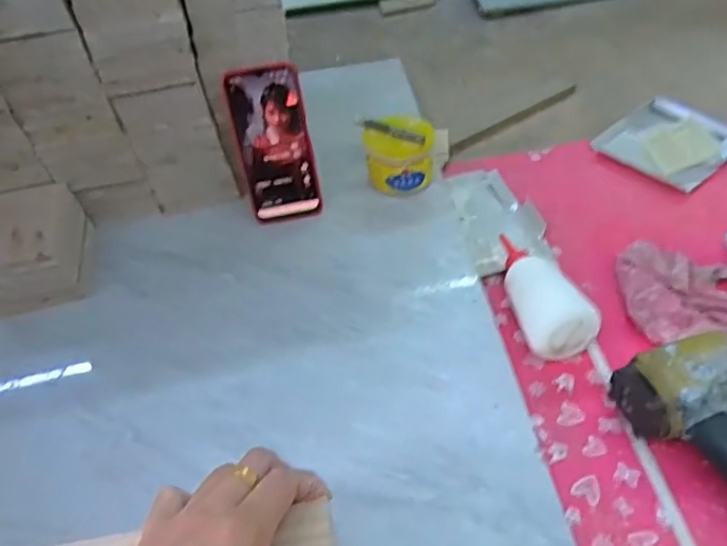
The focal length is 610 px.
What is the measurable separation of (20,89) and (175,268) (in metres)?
0.222

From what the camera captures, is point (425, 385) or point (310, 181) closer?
point (425, 385)

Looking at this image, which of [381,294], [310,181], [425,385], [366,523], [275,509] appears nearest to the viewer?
[275,509]

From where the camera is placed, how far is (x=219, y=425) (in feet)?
1.800

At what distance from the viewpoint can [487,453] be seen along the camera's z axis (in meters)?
0.497

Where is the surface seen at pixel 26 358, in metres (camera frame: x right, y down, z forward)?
(-0.319, 0.081, 0.598)

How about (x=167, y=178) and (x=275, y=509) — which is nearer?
(x=275, y=509)

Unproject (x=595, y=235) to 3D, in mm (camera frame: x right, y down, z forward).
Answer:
(259, -42, 673)

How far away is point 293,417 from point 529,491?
21.0 cm

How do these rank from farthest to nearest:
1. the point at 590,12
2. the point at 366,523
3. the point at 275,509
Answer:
1. the point at 590,12
2. the point at 366,523
3. the point at 275,509

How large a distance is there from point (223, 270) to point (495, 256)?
0.291m

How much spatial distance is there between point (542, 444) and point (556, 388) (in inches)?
2.34

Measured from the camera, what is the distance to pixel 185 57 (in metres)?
0.608

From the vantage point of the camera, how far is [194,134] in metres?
0.673

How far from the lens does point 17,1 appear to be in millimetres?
556

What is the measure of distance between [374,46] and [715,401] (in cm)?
74.8

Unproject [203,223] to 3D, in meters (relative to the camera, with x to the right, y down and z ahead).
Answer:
(-0.182, -0.056, 0.710)

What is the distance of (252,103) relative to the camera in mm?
637

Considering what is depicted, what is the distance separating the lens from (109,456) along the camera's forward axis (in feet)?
1.750

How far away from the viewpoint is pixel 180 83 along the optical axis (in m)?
0.628

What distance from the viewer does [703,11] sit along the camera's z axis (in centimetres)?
95.3

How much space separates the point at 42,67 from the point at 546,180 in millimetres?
549

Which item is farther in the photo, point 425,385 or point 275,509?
point 425,385
